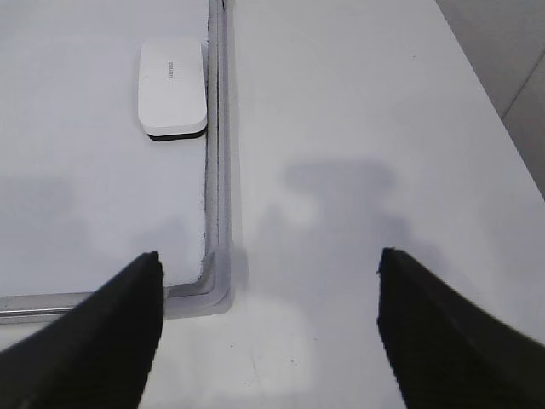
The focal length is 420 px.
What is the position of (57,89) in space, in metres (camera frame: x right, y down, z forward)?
(-0.229, -0.105, 0.444)

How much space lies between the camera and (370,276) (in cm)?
33.3

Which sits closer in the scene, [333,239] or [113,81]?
[333,239]

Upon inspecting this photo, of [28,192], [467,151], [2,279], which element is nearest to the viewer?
[2,279]

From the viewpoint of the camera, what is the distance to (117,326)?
0.286ft

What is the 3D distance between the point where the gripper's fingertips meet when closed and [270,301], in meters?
0.20

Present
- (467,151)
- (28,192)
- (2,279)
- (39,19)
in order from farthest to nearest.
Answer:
1. (39,19)
2. (467,151)
3. (28,192)
4. (2,279)

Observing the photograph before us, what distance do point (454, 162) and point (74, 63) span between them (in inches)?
16.55

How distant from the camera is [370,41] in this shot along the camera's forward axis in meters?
0.53

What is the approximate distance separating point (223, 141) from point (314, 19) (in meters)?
0.26

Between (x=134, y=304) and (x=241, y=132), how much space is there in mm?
337

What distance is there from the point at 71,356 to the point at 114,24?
535mm

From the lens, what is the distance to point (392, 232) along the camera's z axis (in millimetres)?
358

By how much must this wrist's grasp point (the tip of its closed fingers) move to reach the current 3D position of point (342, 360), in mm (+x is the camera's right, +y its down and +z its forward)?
(49, 94, 172)

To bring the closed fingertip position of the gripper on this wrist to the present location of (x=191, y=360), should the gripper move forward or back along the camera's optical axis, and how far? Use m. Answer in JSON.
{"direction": "forward", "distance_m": 0.169}

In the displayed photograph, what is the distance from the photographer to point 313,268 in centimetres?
33.5

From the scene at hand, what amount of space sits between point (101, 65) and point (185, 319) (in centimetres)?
31.4

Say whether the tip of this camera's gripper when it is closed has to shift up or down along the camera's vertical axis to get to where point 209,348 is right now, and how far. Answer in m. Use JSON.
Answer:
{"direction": "down", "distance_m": 0.086}

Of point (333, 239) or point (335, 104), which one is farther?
point (335, 104)

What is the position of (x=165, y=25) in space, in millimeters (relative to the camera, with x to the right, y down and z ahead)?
(-136, -205, 525)

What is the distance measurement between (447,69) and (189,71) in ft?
0.99

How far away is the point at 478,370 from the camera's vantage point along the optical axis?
0.07 m

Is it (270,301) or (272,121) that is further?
(272,121)

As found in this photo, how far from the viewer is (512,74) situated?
648 mm

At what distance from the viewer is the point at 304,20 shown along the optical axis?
1.814 feet

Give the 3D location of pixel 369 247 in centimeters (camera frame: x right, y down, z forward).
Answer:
(7.9, 4.9, 34.8)

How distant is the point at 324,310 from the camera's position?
12.38 inches
